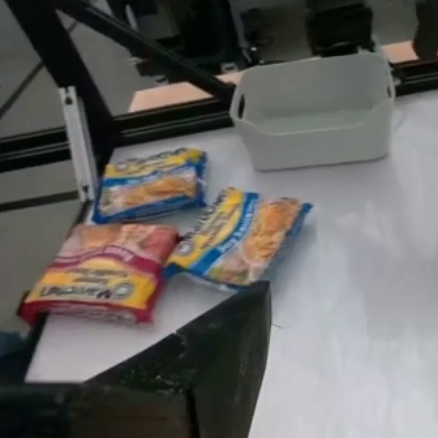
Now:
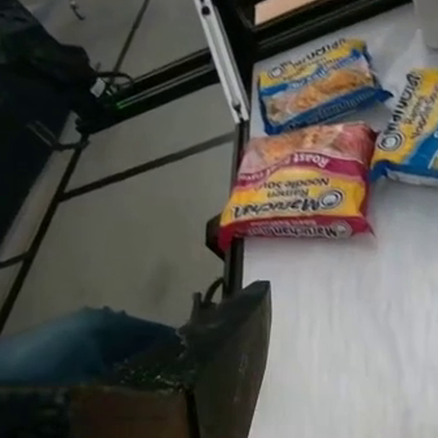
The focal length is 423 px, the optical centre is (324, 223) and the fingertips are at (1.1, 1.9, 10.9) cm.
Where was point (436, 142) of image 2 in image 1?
[216, 254]
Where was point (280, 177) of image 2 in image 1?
[90, 265]
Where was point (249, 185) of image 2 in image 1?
[62, 268]
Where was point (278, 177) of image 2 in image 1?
[88, 265]
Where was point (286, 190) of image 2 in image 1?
[90, 277]
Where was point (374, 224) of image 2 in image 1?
[156, 315]
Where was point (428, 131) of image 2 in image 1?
[214, 243]
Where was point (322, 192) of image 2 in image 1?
[118, 283]
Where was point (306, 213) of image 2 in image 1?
[99, 300]
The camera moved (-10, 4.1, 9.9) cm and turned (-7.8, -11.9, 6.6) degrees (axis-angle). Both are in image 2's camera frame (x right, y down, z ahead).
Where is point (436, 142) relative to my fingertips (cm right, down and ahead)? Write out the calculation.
Same point in image 1: (216, 254)
Lens distortion: small
With the camera's turn undone = (216, 254) rotated by (7.8, 11.9, -6.6) degrees = (307, 203)
Shift in x = 307 - 436 = -129 px
Pixels from centre = 307 - 324 = -17 px
Depth = (focal length * move right - pixels from centre * move ahead) / shift = (423 * (-10) - (-17) * 9.9) / (-129) = (-4230 - (-168.3)) / (-129) = -4061.7 / (-129) = 31.5 cm
Right of the camera = (x - centre x) * depth / focal length = (436 - 324) * 31.5 / 423 = 8.3 cm
Down from the camera = (y - centre y) * depth / focal length = (142 - 223) * 31.5 / 423 = -6.0 cm
From the fingertips = (right, down, depth) - fingertips = (8.3, -6.0, 31.5) - (1.1, 1.9, 10.9) = (7.2, -7.9, 20.6) cm
Would closing now pinch that exact spot? no
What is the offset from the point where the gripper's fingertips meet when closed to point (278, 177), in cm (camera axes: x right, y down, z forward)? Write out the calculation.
Same point in image 1: (88, 265)
Lens distortion: small
With the camera's turn undone = (88, 265) rotated by (7.8, 11.9, -6.6) degrees = (196, 226)
Shift in x = 196 - 278 = -82 px
Pixels from centre = 196 - 324 = -128 px
Depth = (focal length * move right - pixels from centre * move ahead) / shift = (423 * (-10) - (-128) * 9.9) / (-82) = (-4230 - (-1267.2)) / (-82) = -2962.8 / (-82) = 36.1 cm
Right of the camera = (x - centre x) * depth / focal length = (278 - 324) * 36.1 / 423 = -3.9 cm
Down from the camera = (y - centre y) * depth / focal length = (177 - 223) * 36.1 / 423 = -3.9 cm
From the fingertips = (right, down, depth) - fingertips = (-3.9, -3.9, 36.1) - (1.1, 1.9, 10.9) = (-5.0, -5.8, 25.2) cm
Would closing now pinch that exact spot? no
